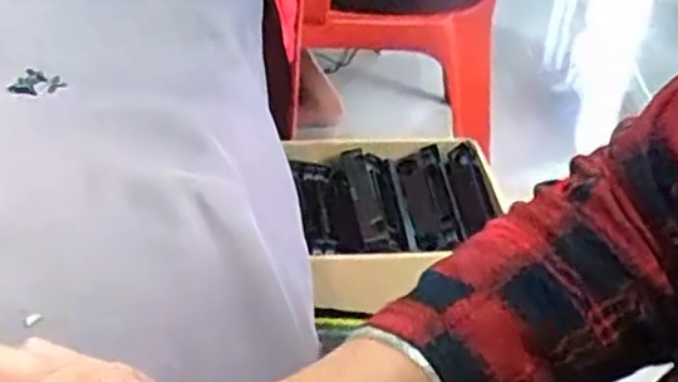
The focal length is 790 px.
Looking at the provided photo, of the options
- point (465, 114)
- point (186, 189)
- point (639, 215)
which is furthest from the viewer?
point (465, 114)

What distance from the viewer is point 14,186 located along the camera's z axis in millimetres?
411

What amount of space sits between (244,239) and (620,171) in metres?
0.191

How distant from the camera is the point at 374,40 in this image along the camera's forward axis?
1139 millimetres

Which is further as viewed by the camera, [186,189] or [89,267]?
[186,189]

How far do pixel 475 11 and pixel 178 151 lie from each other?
786 mm

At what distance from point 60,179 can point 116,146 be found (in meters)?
0.045

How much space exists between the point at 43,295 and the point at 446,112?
136.0 centimetres

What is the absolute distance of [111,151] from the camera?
1.468 feet

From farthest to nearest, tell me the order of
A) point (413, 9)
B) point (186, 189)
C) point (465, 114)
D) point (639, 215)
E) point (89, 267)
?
1. point (465, 114)
2. point (413, 9)
3. point (186, 189)
4. point (89, 267)
5. point (639, 215)

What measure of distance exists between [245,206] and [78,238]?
0.099 meters

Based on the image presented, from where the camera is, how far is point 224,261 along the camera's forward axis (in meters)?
0.413

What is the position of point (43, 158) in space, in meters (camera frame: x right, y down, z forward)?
(-0.169, -0.018, 0.432)

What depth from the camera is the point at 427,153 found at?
1.099 m

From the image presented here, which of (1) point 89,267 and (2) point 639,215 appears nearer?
(2) point 639,215

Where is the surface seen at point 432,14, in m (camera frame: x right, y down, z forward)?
(0.131, -0.251, 1.132)

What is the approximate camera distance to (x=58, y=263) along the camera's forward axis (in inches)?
14.83

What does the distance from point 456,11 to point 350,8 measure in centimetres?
15.7

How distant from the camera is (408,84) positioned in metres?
1.657

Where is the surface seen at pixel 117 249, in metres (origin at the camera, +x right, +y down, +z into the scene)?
(-0.112, 0.030, 0.390)

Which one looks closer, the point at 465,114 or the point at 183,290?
the point at 183,290

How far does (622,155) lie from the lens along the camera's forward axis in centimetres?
34.9

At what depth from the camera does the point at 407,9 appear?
111.8 centimetres
